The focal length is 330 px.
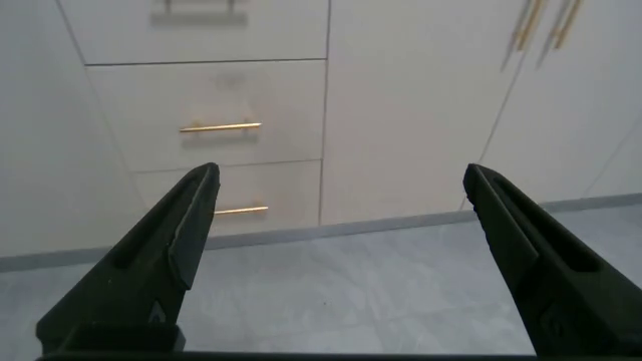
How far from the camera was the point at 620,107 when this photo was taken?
2.784 ft

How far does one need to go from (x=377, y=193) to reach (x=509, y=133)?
37.5 centimetres

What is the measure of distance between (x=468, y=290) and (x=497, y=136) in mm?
414

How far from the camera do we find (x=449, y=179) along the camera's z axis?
923 mm

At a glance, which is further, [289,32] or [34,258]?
[34,258]

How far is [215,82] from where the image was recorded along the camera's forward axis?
0.597m

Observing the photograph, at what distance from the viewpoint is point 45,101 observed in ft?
1.840

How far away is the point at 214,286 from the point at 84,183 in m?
0.387

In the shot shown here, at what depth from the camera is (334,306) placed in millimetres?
825

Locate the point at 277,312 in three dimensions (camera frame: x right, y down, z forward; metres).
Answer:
(-0.102, 0.330, 0.809)

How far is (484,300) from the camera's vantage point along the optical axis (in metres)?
0.848

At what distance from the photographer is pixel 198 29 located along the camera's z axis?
534mm

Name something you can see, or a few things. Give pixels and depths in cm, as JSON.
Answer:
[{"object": "drawers", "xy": [221, 125], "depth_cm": 65.6}]

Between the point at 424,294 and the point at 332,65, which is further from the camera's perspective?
the point at 424,294

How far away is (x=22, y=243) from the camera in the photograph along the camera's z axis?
30.82 inches

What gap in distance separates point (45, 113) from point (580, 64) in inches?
43.50

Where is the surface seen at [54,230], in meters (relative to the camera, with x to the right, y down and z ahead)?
(-0.628, 0.119, 0.768)
